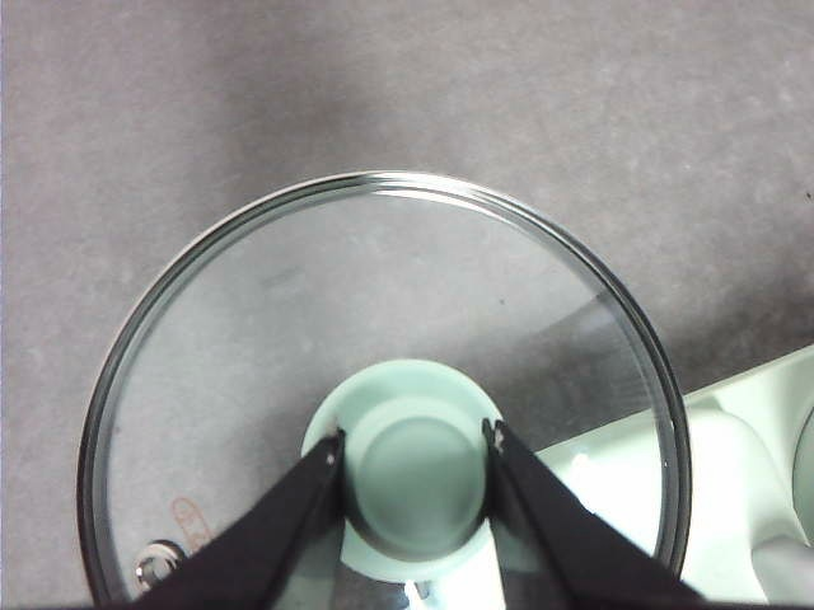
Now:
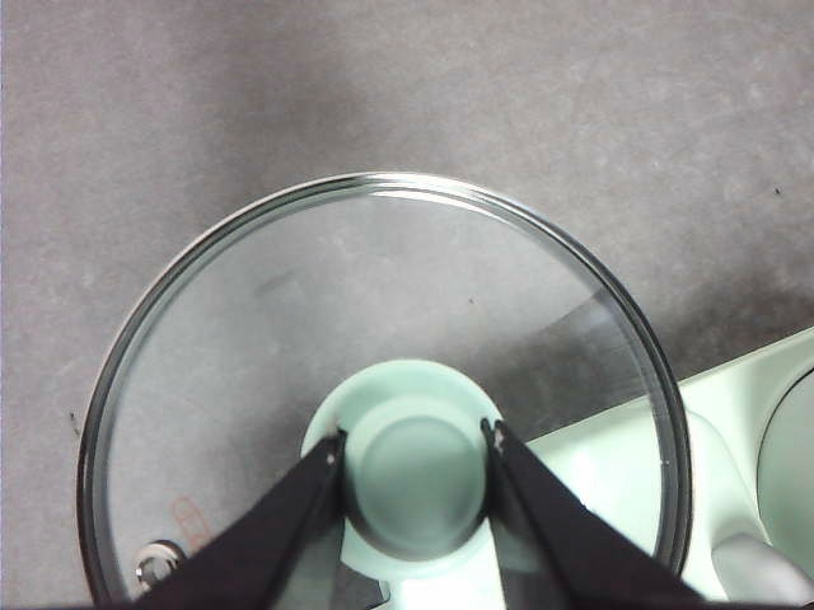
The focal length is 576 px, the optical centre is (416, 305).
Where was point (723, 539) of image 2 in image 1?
[763, 541]
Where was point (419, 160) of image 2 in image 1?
[450, 161]
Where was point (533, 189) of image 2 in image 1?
[564, 191]
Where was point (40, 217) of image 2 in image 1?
[77, 215]
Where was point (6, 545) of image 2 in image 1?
[43, 539]
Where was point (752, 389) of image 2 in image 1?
[787, 392]
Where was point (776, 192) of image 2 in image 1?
[807, 196]
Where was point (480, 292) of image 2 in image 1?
[511, 293]
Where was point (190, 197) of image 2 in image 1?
[225, 196]
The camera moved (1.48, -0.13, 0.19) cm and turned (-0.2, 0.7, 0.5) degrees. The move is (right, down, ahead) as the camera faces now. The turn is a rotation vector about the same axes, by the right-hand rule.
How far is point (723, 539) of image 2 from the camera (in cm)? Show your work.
Match in image 1: (763, 541)
Lens distortion: small
With the camera's turn undone = (763, 541) rotated by (0.2, -0.7, -0.5) degrees = (755, 534)
Shift in x = 755 - 723 = 32 px
Pixels from centre = 755 - 416 = 339 px
Depth = (focal length * move right - pixels from centre * move ahead) / shift = (576 * 1.48 - 339 * 0.19) / 32 = (852.48 - 64.41) / 32 = 788.07 / 32 = 24.6 cm
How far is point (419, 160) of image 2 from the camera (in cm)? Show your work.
Match in image 1: (450, 161)
Lens distortion: small
With the camera's turn undone = (450, 161) rotated by (0.2, -0.7, -0.5) degrees = (442, 159)
Shift in x = 442 - 419 = 23 px
Pixels from centre = 442 - 416 = 26 px
Depth = (focal length * move right - pixels from centre * move ahead) / shift = (576 * 1.48 - 26 * 0.19) / 23 = (852.48 - 4.94) / 23 = 847.54 / 23 = 36.8 cm
